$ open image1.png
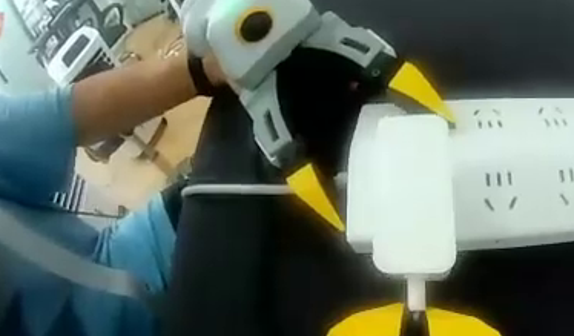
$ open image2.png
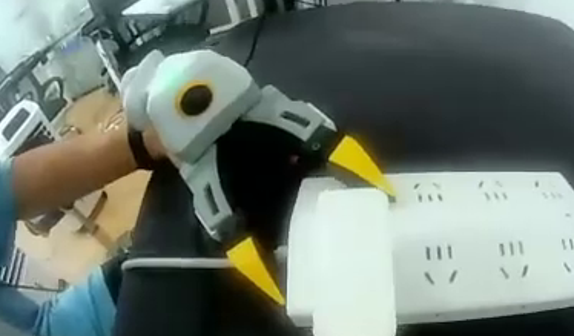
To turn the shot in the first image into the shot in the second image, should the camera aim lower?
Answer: No
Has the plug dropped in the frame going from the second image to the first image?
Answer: No
